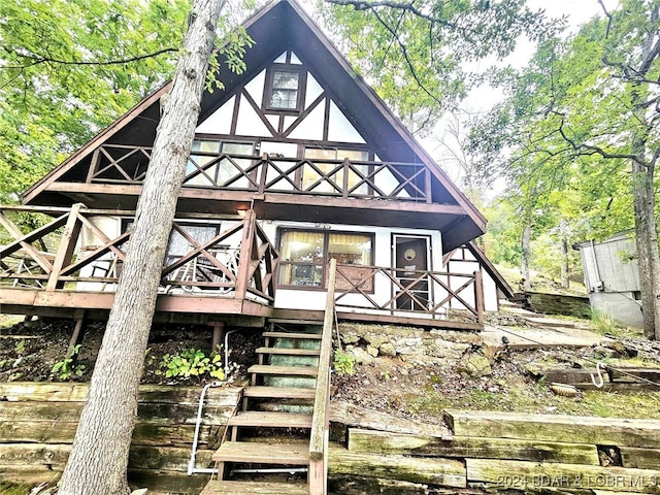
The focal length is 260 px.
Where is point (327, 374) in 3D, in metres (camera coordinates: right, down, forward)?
(-0.03, 1.29, 2.65)

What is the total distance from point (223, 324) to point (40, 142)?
377 inches

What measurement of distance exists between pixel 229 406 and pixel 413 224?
5.66 metres

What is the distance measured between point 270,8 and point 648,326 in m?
12.9

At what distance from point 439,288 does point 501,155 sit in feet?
14.9

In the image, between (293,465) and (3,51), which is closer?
(293,465)

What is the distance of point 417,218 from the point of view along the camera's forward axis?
645 cm

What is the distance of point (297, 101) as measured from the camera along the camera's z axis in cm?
753

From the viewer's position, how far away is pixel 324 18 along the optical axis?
735cm

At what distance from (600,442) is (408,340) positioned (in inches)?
106

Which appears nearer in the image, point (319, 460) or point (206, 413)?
point (319, 460)

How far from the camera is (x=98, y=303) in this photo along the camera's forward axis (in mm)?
3594

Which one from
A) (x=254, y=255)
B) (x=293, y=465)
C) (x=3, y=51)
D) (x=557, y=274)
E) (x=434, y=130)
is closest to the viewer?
(x=293, y=465)

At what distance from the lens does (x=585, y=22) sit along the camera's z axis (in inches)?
266

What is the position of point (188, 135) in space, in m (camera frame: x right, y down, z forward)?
(-1.97, -1.56, 3.63)

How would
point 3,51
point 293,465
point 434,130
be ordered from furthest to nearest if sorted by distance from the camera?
point 434,130 > point 3,51 > point 293,465

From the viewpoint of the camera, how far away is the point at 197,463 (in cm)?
317

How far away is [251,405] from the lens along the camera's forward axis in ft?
12.1

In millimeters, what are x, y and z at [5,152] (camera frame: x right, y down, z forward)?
(-9509, -2797, 7660)

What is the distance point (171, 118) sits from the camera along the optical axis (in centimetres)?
358

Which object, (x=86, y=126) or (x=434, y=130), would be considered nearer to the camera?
(x=86, y=126)

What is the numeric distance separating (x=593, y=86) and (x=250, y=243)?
9.86 m

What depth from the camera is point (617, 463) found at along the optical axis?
128 inches
